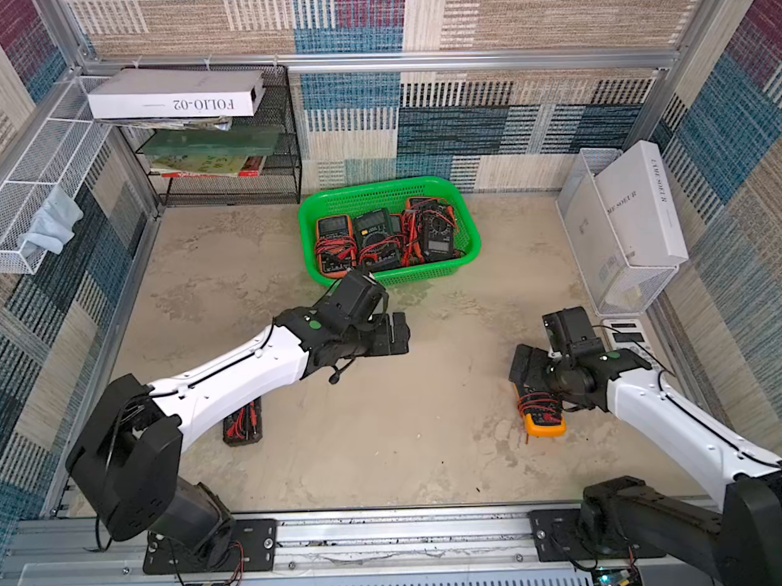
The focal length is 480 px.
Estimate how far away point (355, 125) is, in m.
1.11
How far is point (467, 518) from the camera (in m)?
0.79
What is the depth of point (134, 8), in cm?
87.9
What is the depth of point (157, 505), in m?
0.45
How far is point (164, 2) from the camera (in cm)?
86.9
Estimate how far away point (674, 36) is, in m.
0.95
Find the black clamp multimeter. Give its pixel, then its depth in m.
(436, 221), 0.997 m
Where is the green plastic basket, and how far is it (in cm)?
(389, 194), 114.4 cm
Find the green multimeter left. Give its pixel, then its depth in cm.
(378, 251), 99.9 cm
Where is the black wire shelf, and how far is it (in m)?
(255, 158), 1.066 m
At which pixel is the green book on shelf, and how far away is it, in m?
(193, 141), 1.010 m
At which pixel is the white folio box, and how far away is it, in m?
(222, 92), 0.803 m
